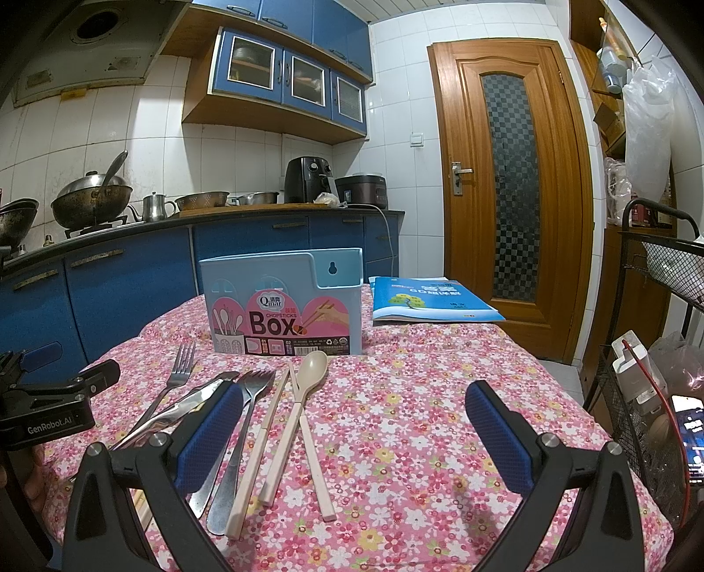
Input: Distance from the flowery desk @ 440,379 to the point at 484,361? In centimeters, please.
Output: 6.4 cm
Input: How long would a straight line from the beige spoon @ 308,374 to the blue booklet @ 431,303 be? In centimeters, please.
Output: 26.0 cm
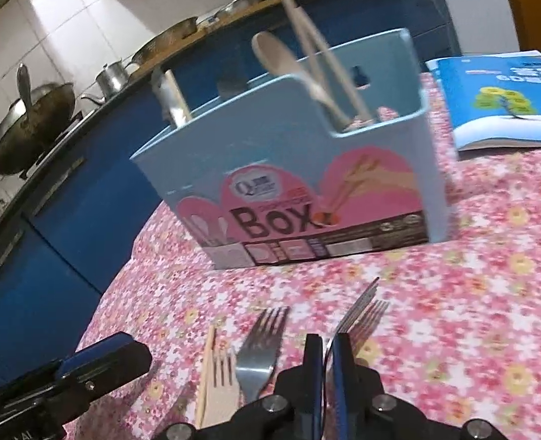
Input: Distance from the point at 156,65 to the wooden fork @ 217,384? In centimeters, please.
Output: 60.3 cm
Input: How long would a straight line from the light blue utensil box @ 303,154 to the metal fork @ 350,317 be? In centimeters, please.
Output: 8.3 cm
